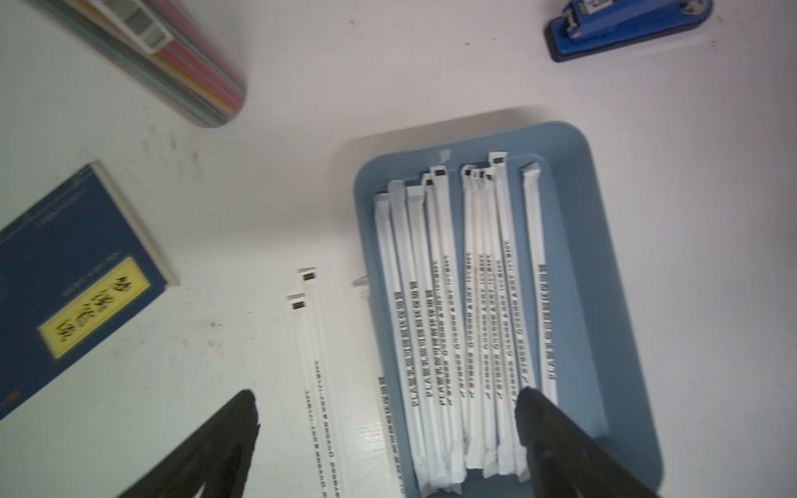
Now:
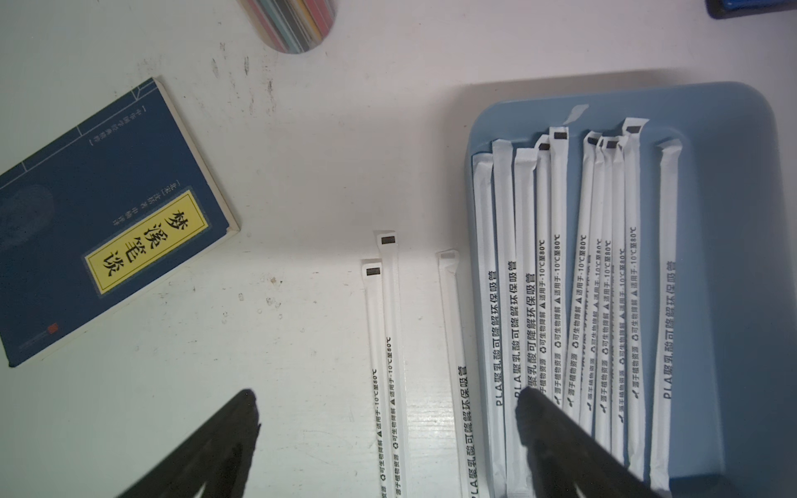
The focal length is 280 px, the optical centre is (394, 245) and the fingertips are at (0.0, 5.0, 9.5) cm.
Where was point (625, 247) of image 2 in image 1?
[501, 258]
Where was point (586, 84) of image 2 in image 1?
[460, 126]
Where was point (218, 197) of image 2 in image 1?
[156, 259]
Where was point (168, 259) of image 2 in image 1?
[116, 319]
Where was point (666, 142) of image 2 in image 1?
[528, 166]
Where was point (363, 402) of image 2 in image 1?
[301, 420]
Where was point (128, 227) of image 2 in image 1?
[77, 296]
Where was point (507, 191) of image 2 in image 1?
[403, 223]
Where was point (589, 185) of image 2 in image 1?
[469, 210]
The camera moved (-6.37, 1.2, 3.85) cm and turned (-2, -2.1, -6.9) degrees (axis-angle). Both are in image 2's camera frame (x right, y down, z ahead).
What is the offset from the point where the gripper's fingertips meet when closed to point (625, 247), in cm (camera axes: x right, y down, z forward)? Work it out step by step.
Match in image 1: (501, 258)
Lens distortion: small
With the camera's turn undone = (501, 258) rotated by (2, 2.1, 6.9) degrees = (511, 262)
Parallax in x = 511 - 625 = -114 px
Pixels from centre = 511 - 394 = 117 px
Depth = (focal length × move right - pixels from centre × move ahead) / parallax = (280 × (-6.37) - 117 × 3.85) / (-114) = (-1783.6 - 450.45) / (-114) = -2234.05 / (-114) = 19.6 cm
Right of the camera = (x - centre x) × depth / focal length = (625 - 394) × 19.6 / 280 = 16.2 cm
Down from the camera = (y - centre y) × depth / focal length = (247 - 245) × 19.6 / 280 = 0.1 cm
Offset = (right, down, depth) - fingertips = (16.2, 0.1, 19.6) - (0.0, 5.0, 9.5) = (16.2, -4.9, 10.1) cm
Between the fingers? no
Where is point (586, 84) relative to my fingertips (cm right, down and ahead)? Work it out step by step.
Match in image 1: (460, 126)
Lens distortion: small
With the camera's turn undone = (460, 126) rotated by (2, 2.1, 6.9) degrees = (487, 123)
Parallax in x = 487 - 586 = -99 px
Pixels from centre = 487 - 394 = 93 px
Depth = (focal length × move right - pixels from centre × move ahead) / parallax = (280 × (-6.37) - 93 × 3.85) / (-99) = (-1783.6 - 358.05) / (-99) = -2141.65 / (-99) = 21.6 cm
Right of the camera ≈ 14.9 cm
Down from the camera ≈ -11.7 cm
Offset = (right, down, depth) - fingertips = (14.9, -11.7, 21.6) - (0.0, 5.0, 9.5) = (14.9, -16.7, 12.1) cm
Between the fingers? no
